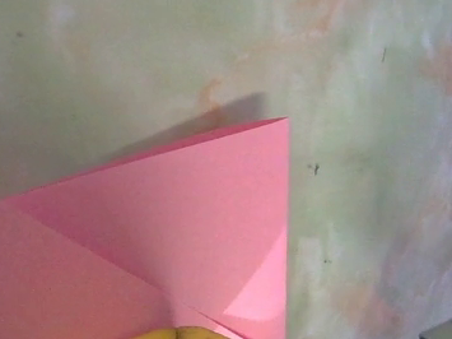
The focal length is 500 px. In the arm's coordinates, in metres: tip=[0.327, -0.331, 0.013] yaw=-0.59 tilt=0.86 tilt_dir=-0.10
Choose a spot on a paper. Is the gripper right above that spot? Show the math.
Paper: at (147, 230)
Spot straight below the gripper: (177, 321)
Offset right in the picture ≈ -0.008 m
Offset up in the picture ≈ 0.020 m
Picture right, in the arm's axes = (cos(yaw), sin(yaw)) = (cos(-0.59), sin(-0.59)) = (0.831, -0.556)
Picture up, in the arm's axes = (-sin(yaw), cos(yaw)) = (0.556, 0.831)
Move = offset right * picture right + offset up * picture up = -0.008 * (0.831, -0.556) + 0.020 * (0.556, 0.831) = (0.004, 0.021) m
Goal = tip + move = (0.327, -0.331) + (0.004, 0.021) = (0.331, -0.310) m
Length of the move = sqrt(0.004^2 + 0.021^2) = 0.021 m
Lined up (within 0.02 m)? 0.021 >= 0.02, so no
